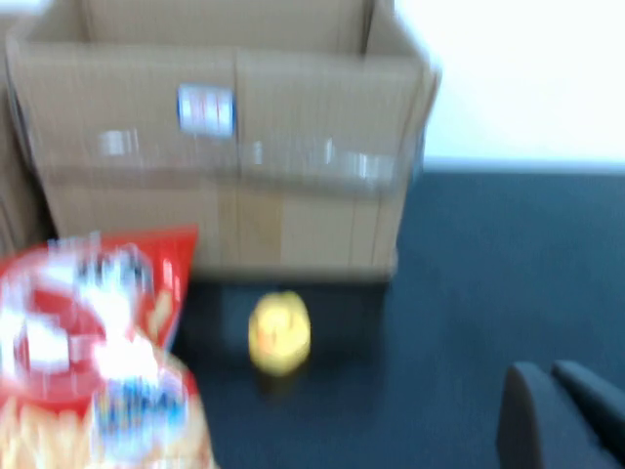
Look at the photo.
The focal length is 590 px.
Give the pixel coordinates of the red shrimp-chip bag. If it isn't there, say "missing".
(93, 362)
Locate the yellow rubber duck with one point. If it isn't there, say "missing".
(279, 332)
